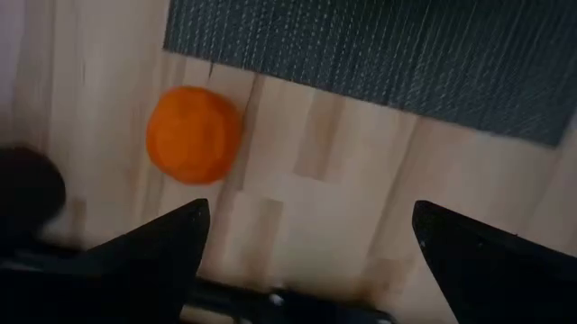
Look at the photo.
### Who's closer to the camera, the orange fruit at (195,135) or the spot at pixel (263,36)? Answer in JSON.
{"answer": "orange fruit at (195,135)"}

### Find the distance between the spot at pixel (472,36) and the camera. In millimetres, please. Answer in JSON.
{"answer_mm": 238}

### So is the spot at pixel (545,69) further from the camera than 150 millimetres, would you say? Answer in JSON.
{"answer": true}

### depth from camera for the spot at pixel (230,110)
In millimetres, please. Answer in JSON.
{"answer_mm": 216}

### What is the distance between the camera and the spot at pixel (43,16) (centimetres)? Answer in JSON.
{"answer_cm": 23.9}

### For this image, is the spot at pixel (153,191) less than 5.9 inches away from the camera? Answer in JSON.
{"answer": false}

